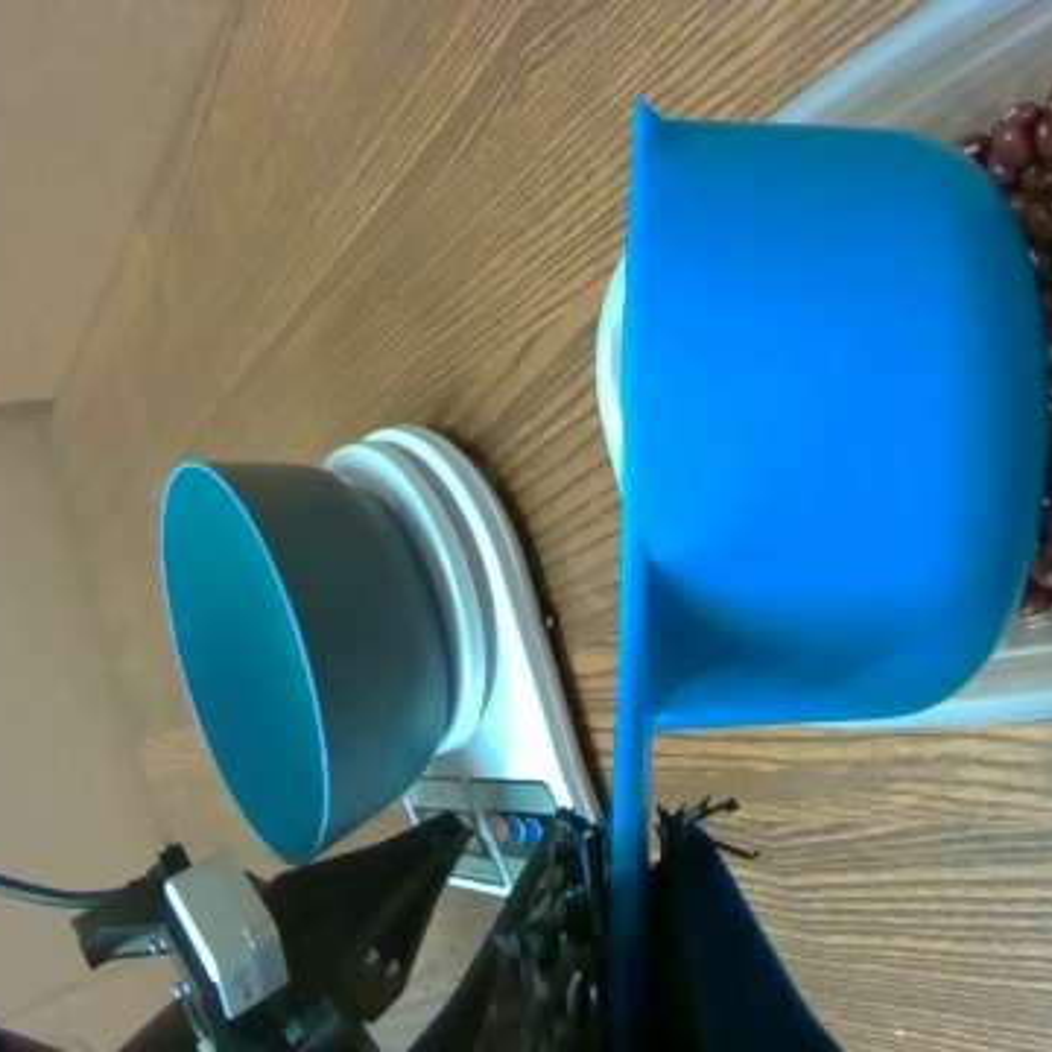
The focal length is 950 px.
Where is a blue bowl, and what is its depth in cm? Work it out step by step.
Location: (299, 588)
Edges: (262, 464), (358, 826)
Apparent size = √((358 - 262)² + (826 - 464)²) = 375 px
Physical size ≈ 13.9 cm
Distance from the camera = focal length × physical size / apparent size = 950 × 13.9 / 375 = 35.2 cm
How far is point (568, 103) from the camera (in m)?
0.32
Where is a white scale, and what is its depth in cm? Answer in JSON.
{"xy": [507, 775], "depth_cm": 39.9}
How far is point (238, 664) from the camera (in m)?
0.45
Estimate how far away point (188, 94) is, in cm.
57.0
